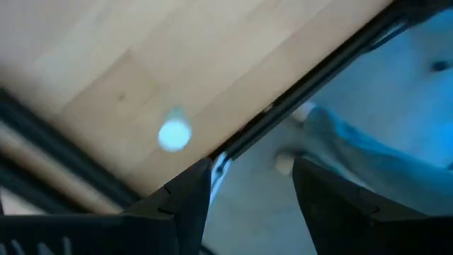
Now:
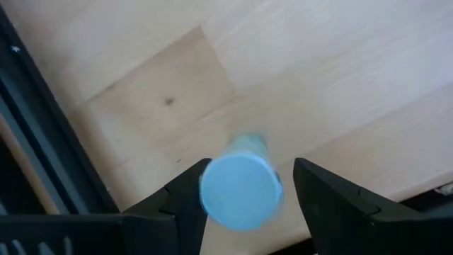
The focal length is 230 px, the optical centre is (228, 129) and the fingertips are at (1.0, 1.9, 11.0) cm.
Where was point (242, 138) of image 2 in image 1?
[171, 111]
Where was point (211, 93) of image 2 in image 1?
[145, 87]
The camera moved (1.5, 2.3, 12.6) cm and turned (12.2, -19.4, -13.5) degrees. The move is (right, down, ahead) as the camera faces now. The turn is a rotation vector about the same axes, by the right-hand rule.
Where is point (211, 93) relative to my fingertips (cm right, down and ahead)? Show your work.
Same point in image 1: (145, 87)
Lens distortion: small
Without the rotation = (145, 87) rotated by (-12.2, 19.4, 13.5) degrees = (232, 129)
Shift in y = 129 − 93 = 36 px
Pixels from centre = 129 − 129 = 0 px
Depth = (focal length × move down − pixels from centre × move ahead) / shift = (230 × 2.3 − 0 × 12.6) / 36 = (529 − 0) / 36 = 529 / 36 = 14.7 cm
Right of the camera = (x − centre x) × depth / focal length = (211 − 228) × 14.7 / 230 = -1.1 cm
Down from the camera = (y − centre y) × depth / focal length = (93 − 129) × 14.7 / 230 = -2.3 cm
Offset = (right, down, depth) − fingertips = (-1.1, -2.3, 14.7) − (1.0, 1.9, 11.0) = (-2.1, -4.2, 3.7) cm
Would the fingertips close on that exact spot? no
